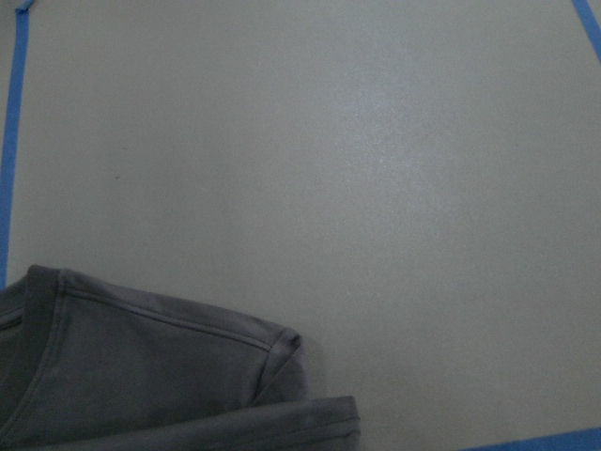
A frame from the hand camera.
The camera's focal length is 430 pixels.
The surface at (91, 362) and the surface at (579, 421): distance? Approximately 257 mm
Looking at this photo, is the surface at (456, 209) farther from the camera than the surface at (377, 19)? No
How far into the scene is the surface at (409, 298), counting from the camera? Approximately 241 mm
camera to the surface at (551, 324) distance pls Approximately 231 mm
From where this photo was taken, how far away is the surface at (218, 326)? Approximately 243 mm
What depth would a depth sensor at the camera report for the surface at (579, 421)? Approximately 214 mm
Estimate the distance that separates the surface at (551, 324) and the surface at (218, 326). Approximately 180 mm
